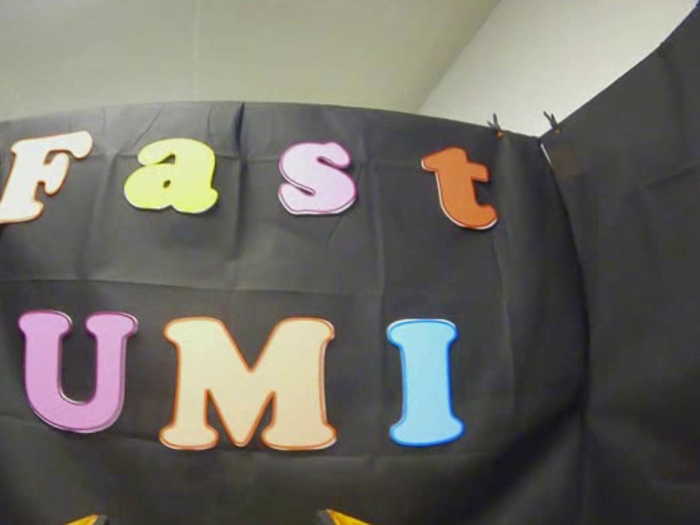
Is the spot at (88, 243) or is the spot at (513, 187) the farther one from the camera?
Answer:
The spot at (513, 187)
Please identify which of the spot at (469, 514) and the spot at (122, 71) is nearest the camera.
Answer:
The spot at (469, 514)
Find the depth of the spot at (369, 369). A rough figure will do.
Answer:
Approximately 90 centimetres
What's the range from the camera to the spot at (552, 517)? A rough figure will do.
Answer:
Approximately 84 centimetres
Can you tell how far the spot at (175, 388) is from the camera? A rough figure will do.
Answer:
Approximately 80 centimetres
